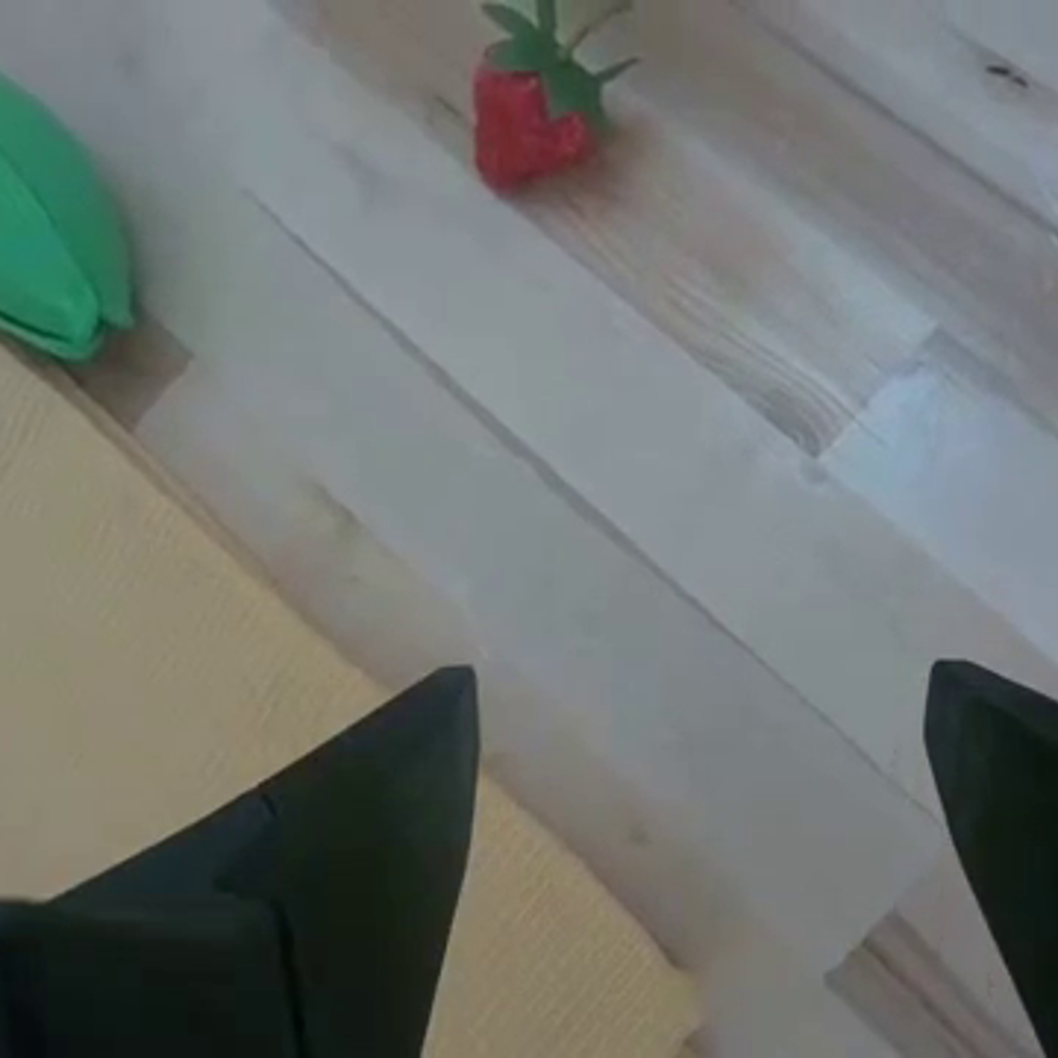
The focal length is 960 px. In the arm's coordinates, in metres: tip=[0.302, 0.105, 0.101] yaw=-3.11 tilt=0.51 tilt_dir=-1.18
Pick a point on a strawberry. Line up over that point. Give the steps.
Strawberry: pixel (542, 121)
Where the gripper would land: (757, 667)
Offset right in the image ≈ -0.048 m
Offset up in the image ≈ 0.130 m
Image right, in the arm's axes = (cos(yaw), sin(yaw)) = (cos(-3.11), sin(-3.11)) = (-1.000, -0.032)
Image up, in the arm's axes = (-sin(yaw), cos(yaw)) = (0.032, -1.000)
Move = offset right * image right + offset up * image up = -0.048 * (-1.000, -0.032) + 0.130 * (0.032, -1.000) = (0.052, -0.128) m
Goal = tip + move = (0.302, 0.105) + (0.052, -0.128) = (0.354, -0.023) m
Distance to move = sqrt(0.052^2 + (-0.128)^2) = 0.138 m
Lined up before the move (within 0.02 m)? 0.138 >= 0.02, so no
